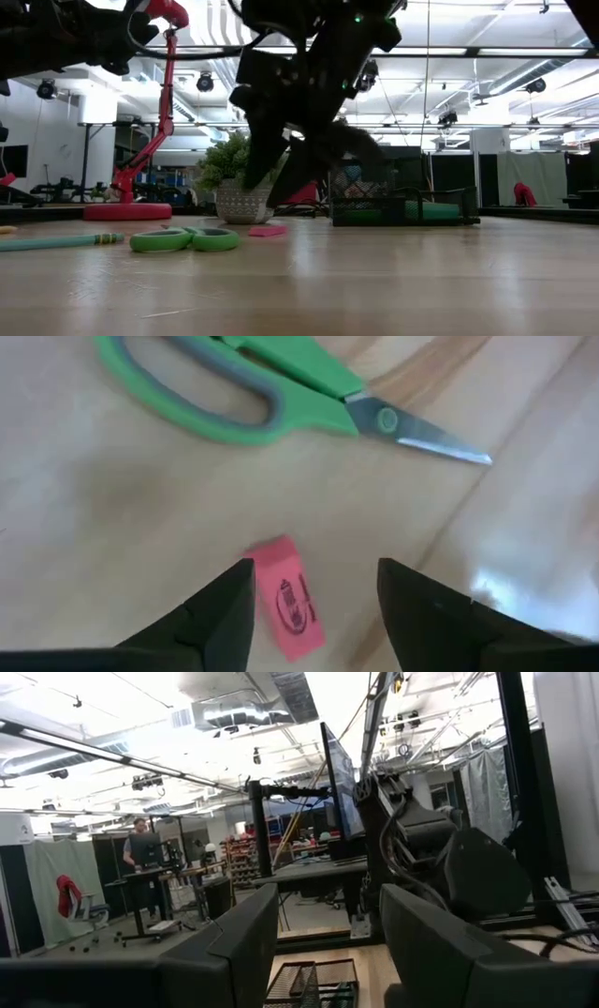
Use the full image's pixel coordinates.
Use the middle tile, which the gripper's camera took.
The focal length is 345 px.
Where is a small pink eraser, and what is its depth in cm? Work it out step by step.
Location: (290, 604)
Edge pixels: (266, 541), (305, 655)
Apparent size = √((305 - 266)² + (655 - 541)²) = 120 px
Actual size ≈ 5.1 cm
Distance = focal length × actual size / apparent size = 345 × 5.1 / 120 = 14.7 cm
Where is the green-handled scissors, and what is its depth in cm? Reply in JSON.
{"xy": [263, 378], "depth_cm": 13.0}
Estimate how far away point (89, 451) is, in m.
0.112
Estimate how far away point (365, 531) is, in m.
0.162
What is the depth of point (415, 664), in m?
0.083
